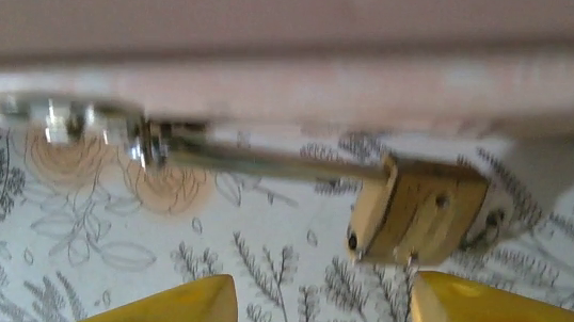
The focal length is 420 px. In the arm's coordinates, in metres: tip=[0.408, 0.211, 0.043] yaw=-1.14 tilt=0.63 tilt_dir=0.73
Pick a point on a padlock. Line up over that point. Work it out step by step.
Padlock: pixel (428, 213)
Where the gripper would land: (344, 272)
Gap right in the picture ≈ 0.024 m
Gap up in the picture ≈ 0.018 m
Picture right, in the arm's axes = (cos(yaw), sin(yaw)) = (cos(-1.14), sin(-1.14)) = (0.418, -0.909)
Picture up, in the arm's axes = (-sin(yaw), cos(yaw)) = (0.909, 0.418)
Move = gap right · picture right + gap up · picture up = 0.024 · (0.418, -0.909) + 0.018 · (0.909, 0.418) = (0.026, -0.014) m
Target = tip + move = (0.408, 0.211) + (0.026, -0.014) = (0.434, 0.197) m
Length of the move = √(0.026² + (-0.014)²) = 0.030 m
Lined up before the move (within 0.02 m)? 0.030 ≥ 0.02, so no
